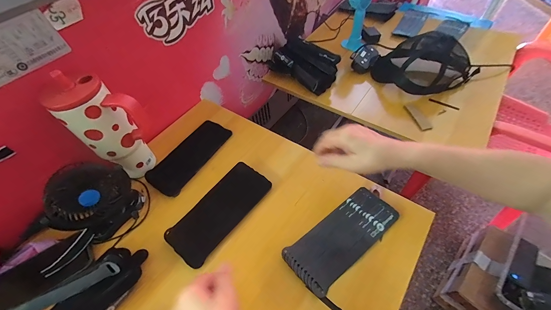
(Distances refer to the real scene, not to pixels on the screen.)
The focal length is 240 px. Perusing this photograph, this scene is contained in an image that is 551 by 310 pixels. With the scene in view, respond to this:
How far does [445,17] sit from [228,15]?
104.9 cm

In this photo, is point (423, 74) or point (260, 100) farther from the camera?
point (260, 100)

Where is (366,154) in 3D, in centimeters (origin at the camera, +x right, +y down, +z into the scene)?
(12.8, -0.1, 34.4)

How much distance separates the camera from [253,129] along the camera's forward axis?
0.584 m

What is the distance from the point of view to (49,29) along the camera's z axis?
36.0 cm

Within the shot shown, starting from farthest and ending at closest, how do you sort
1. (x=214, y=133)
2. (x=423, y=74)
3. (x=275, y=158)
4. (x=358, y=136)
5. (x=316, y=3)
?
(x=316, y=3) > (x=423, y=74) > (x=214, y=133) > (x=275, y=158) > (x=358, y=136)

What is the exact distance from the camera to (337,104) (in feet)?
3.030

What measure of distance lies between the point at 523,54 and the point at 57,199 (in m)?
1.336

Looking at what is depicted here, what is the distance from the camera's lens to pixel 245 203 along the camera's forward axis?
47.1 centimetres

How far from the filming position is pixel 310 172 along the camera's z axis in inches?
19.84

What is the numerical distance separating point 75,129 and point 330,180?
1.488ft

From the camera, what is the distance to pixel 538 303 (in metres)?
0.640

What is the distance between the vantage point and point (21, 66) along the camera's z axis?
35.9cm

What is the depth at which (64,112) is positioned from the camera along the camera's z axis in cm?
37.3

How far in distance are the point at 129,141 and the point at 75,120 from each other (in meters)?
0.089

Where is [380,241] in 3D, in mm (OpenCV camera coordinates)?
(177, 147, 412)

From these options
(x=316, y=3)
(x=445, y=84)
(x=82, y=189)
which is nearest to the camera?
(x=82, y=189)

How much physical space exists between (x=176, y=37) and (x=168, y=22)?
0.030m

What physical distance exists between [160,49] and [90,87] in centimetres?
27.4

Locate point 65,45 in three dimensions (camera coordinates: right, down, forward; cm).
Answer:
(-32.9, -17.1, 38.3)

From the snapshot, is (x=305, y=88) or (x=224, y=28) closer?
(x=224, y=28)

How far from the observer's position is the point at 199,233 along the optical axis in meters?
0.435
